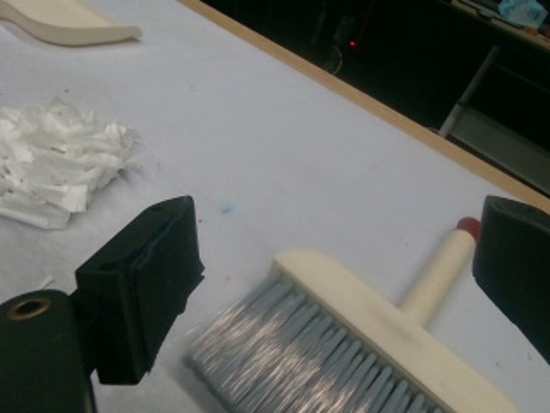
Seen from the camera, the brush seen at (373, 317) lies at a depth of 19.8 centimetres.
From the lens, the spot at (282, 160) is about 33.1 centimetres away.
Of the spot at (366, 90) and the spot at (418, 197), the shallower in depth is the spot at (418, 197).
Measured point to point, the brush seen at (373, 317) and the spot at (490, 310) are 11.8 centimetres apart.
Of the spot at (490, 310) and the spot at (169, 358), the one nearer the lens is the spot at (169, 358).
Of the spot at (339, 100) and the spot at (251, 284), the more distant from the viewpoint is the spot at (339, 100).
